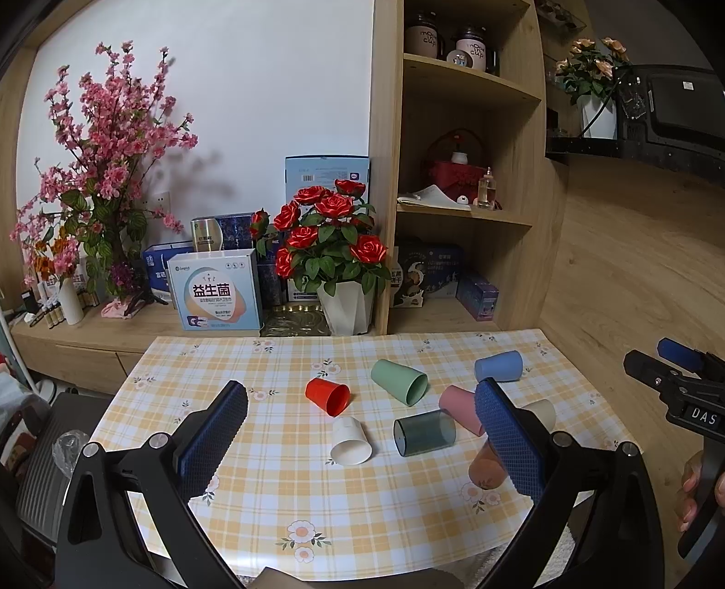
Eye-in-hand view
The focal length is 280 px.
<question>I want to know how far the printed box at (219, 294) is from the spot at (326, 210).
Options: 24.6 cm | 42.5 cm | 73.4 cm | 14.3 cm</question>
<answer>42.5 cm</answer>
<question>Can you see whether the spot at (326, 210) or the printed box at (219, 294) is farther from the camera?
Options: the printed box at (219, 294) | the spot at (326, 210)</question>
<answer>the printed box at (219, 294)</answer>
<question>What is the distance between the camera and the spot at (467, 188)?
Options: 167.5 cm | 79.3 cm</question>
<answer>79.3 cm</answer>
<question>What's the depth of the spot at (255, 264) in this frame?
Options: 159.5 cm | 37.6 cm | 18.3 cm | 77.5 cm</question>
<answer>77.5 cm</answer>
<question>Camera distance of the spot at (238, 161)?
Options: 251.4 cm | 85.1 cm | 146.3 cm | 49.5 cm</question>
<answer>85.1 cm</answer>
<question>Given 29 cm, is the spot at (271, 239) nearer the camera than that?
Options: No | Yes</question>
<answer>No</answer>
